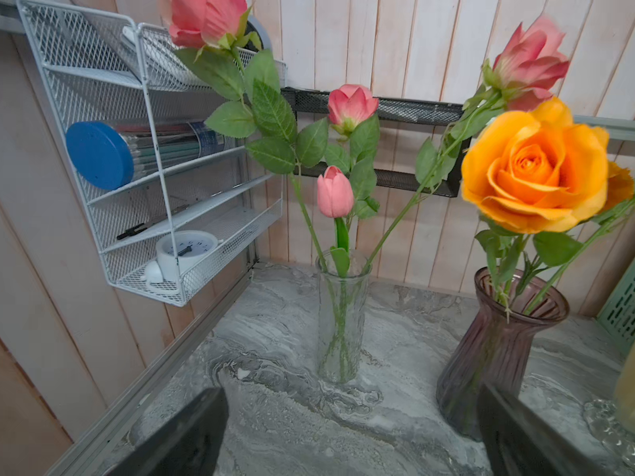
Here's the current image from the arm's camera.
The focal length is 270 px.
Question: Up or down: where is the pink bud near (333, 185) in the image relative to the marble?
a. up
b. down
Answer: a

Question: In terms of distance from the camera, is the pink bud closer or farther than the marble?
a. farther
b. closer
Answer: b

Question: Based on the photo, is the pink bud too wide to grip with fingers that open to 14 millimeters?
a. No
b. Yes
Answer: b

